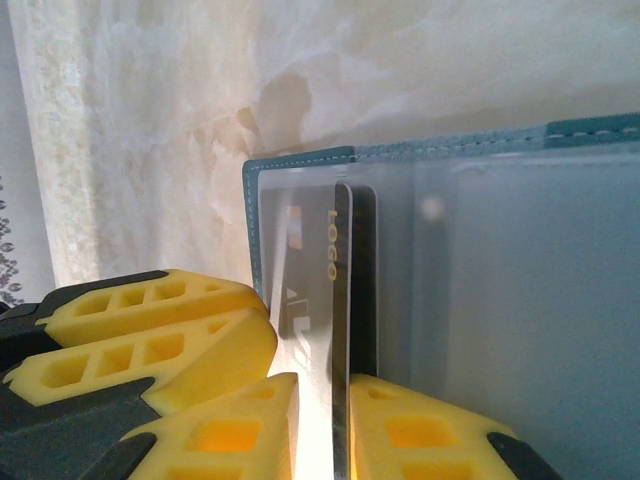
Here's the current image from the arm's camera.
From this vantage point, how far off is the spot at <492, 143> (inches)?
approx. 3.0in
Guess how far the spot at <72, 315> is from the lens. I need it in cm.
approx. 11.6cm
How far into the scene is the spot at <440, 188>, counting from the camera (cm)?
approx. 8.4cm
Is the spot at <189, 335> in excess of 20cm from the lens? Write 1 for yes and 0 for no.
0
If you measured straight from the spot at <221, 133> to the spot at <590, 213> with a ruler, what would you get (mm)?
approx. 127mm
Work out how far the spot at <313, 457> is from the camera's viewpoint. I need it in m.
approx. 0.133m
